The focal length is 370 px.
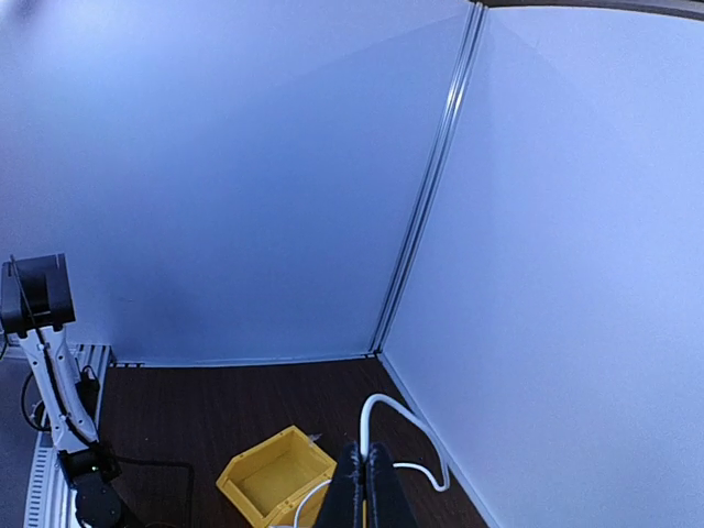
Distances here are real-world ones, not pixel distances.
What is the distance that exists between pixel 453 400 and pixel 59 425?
2.424 ft

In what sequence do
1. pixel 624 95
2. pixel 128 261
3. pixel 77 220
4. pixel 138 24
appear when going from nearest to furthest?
1. pixel 624 95
2. pixel 138 24
3. pixel 77 220
4. pixel 128 261

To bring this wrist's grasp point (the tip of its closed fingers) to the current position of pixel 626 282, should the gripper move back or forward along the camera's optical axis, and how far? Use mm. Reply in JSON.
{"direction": "forward", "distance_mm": 353}

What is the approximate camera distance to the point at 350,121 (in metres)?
0.728

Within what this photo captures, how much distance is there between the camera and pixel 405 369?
3.118 ft

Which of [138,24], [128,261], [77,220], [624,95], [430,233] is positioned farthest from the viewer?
[430,233]

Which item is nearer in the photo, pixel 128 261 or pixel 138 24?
pixel 138 24

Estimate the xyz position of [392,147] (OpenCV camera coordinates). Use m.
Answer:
(0.076, -0.250, 0.794)

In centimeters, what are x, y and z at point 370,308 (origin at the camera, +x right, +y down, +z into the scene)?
(3.5, 12.6, 100.3)

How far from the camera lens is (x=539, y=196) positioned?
0.597m

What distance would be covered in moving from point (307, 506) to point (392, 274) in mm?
608

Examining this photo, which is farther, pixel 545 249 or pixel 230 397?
pixel 230 397

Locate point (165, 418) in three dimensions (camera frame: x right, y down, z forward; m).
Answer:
(-0.388, 0.318, 0.643)

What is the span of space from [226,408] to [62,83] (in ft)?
2.377

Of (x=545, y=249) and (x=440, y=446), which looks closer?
(x=545, y=249)

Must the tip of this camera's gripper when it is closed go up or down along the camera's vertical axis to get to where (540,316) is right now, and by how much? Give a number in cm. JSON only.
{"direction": "down", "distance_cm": 4.0}

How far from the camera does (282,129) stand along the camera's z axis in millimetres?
684

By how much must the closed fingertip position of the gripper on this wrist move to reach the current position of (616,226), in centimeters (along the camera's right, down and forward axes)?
(38.3, -10.7, 36.9)

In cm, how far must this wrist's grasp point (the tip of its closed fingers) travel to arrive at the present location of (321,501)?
58.8

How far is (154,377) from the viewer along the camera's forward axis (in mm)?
725

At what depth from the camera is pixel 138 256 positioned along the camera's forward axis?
689 mm

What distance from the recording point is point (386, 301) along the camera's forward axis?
3.290 ft

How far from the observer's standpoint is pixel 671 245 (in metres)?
0.381

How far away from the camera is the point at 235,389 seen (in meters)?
0.774

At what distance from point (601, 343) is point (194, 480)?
718 mm

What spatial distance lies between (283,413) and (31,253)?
653 millimetres

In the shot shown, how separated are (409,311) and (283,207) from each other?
417 mm
